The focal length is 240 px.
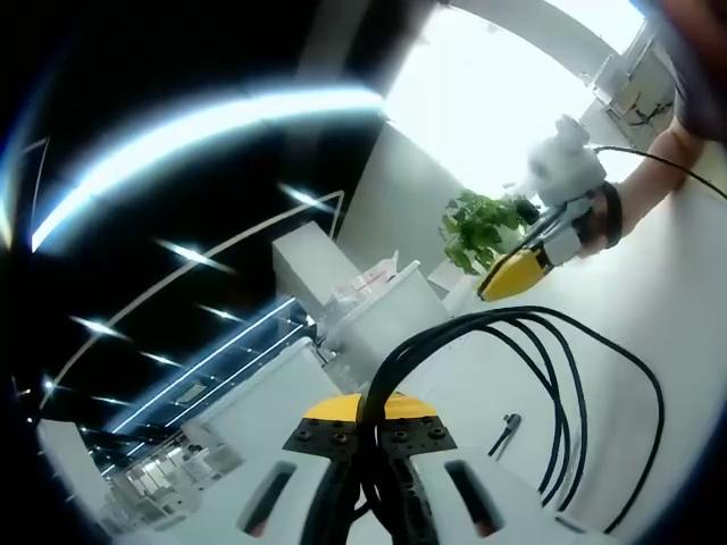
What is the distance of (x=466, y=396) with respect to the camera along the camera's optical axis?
307 millimetres

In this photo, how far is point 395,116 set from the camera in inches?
96.19

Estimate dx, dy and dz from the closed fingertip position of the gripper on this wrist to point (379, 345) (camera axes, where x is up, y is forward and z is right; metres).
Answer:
(-0.149, 0.555, 0.025)

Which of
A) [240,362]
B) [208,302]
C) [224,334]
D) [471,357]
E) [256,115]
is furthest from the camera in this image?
[240,362]

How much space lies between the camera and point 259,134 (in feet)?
6.02

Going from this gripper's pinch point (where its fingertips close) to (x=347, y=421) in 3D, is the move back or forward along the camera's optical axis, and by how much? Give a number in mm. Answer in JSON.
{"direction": "back", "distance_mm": 46}

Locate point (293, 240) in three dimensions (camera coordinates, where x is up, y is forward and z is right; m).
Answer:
(0.500, 3.098, -1.063)

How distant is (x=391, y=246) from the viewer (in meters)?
3.62

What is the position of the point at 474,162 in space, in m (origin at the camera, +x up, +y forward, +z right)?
(1.205, 2.162, 1.076)

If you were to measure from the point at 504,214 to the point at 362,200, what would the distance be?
3008 mm

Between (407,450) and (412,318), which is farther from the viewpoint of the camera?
(412,318)

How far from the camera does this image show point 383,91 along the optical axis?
2252 millimetres

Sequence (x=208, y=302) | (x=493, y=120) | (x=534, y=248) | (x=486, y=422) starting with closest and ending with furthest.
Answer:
(x=534, y=248) < (x=486, y=422) < (x=493, y=120) < (x=208, y=302)

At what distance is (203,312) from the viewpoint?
3.16 m

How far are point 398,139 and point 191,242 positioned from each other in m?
2.75

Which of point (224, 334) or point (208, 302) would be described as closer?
point (208, 302)

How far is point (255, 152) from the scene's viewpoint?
1970mm

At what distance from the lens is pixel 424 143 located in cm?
242.7

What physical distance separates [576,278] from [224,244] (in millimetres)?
2967

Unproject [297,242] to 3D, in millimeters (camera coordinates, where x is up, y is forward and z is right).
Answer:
(467, 3101, -1013)

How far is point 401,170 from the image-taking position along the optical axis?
281.8cm

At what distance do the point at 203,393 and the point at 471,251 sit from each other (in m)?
6.03

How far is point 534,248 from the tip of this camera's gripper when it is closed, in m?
0.16

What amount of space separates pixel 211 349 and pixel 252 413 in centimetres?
469.5

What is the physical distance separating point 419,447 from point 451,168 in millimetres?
2771

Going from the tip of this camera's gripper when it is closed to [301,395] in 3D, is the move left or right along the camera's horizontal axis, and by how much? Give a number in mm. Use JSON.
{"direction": "left", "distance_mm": 187}
